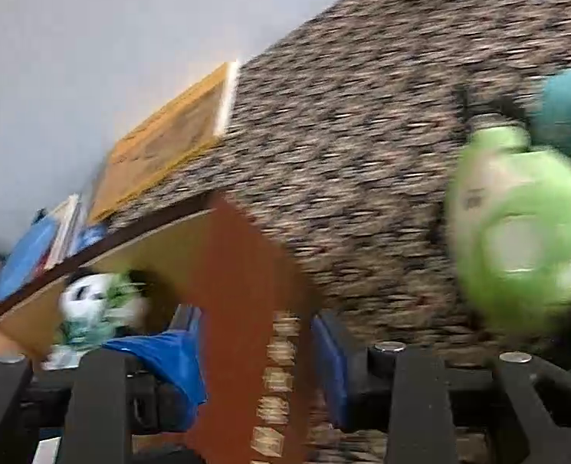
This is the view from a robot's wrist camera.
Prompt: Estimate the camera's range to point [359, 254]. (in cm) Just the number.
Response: 40.0

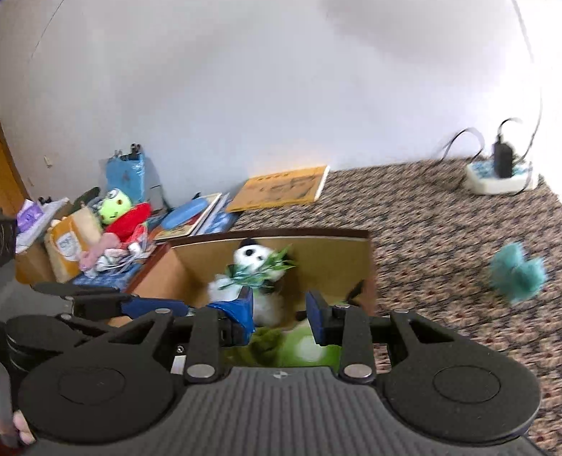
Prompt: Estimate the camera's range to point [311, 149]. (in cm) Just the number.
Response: 73.8

